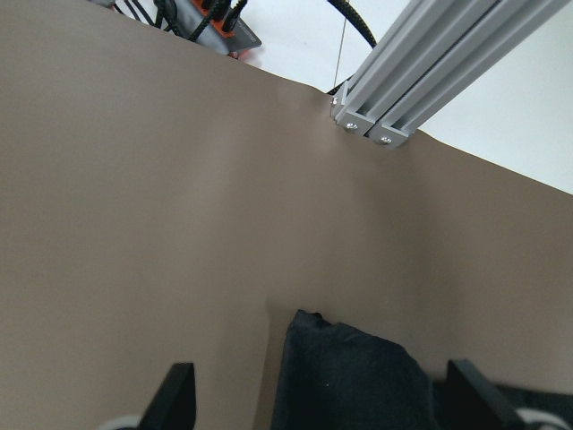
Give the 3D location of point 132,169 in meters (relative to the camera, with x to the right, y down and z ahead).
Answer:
(-0.102, -0.031, 0.276)

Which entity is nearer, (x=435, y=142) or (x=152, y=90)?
(x=152, y=90)

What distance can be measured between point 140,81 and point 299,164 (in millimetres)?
130

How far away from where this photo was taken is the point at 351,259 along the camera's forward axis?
312 mm

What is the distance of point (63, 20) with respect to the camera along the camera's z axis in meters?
0.292

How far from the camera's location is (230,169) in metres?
0.302

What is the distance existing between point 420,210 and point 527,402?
169 mm

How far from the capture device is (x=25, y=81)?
0.882 ft

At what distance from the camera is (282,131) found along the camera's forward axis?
329mm

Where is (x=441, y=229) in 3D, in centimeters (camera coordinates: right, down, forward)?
(13.2, 1.1, 35.5)

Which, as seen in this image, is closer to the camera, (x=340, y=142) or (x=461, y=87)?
(x=461, y=87)

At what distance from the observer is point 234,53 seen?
398 millimetres

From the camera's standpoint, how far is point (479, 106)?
0.531 meters

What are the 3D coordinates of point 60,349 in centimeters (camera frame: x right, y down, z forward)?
(-12.1, 7.1, 22.3)

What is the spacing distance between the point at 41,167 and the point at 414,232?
27.3 centimetres

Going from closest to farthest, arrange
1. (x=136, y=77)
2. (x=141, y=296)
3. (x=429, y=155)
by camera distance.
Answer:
(x=141, y=296) < (x=136, y=77) < (x=429, y=155)

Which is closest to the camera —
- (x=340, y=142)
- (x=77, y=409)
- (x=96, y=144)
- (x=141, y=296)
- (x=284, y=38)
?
(x=77, y=409)

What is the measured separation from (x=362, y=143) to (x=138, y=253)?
200 millimetres

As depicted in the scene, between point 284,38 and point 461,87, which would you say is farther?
point 284,38

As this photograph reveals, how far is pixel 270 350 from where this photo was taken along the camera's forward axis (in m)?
0.264

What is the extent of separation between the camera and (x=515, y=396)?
317mm

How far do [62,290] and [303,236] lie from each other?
157 millimetres

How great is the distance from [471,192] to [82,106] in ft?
1.080
